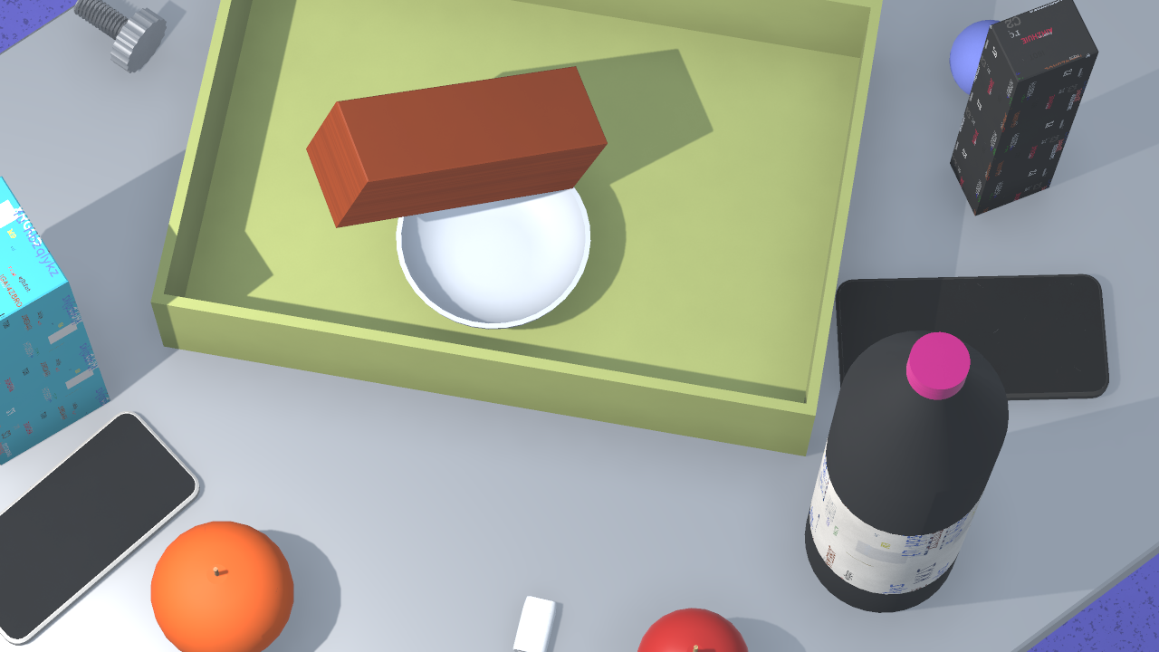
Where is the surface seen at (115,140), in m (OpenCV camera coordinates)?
(-0.277, -0.111, 2.112)

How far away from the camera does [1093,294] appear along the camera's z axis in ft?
6.816

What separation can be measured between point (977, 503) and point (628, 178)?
33.8 centimetres

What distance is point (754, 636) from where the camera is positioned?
2.013 metres

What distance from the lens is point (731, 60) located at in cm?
213.1

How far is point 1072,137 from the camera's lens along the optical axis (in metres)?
2.120

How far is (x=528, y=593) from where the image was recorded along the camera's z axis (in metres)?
2.020

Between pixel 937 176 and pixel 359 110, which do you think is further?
pixel 937 176

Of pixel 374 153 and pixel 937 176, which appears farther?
pixel 937 176

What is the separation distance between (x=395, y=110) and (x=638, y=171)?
19.0cm

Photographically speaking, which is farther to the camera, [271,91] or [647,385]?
[271,91]

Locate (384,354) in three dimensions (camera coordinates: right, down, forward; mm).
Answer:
(-111, 16, 2011)

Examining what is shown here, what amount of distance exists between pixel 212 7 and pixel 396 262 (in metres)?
0.201

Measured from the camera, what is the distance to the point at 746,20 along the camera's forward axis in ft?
6.926

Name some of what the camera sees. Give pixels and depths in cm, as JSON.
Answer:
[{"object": "phone", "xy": [86, 522], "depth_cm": 202.3}, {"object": "block", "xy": [454, 146], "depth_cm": 198.4}]

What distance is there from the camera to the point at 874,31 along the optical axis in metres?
2.060

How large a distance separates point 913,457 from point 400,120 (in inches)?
14.84

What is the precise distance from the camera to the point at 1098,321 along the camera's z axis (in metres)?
2.072
